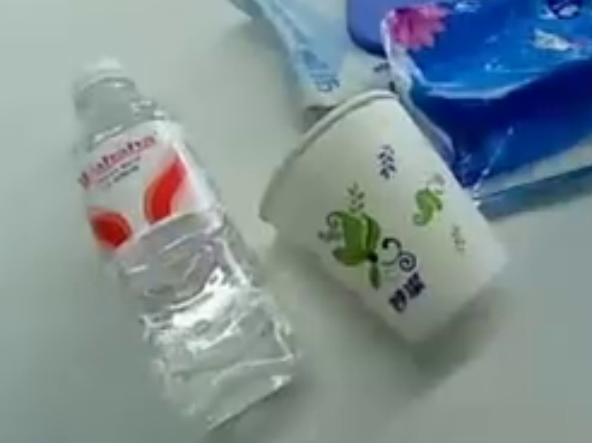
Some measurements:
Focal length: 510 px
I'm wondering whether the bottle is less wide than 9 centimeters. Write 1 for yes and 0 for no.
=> 1
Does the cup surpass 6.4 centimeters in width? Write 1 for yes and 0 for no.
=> 1
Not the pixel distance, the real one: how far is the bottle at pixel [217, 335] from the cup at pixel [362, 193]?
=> 7.4 centimeters
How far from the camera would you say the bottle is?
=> 18.3 centimeters
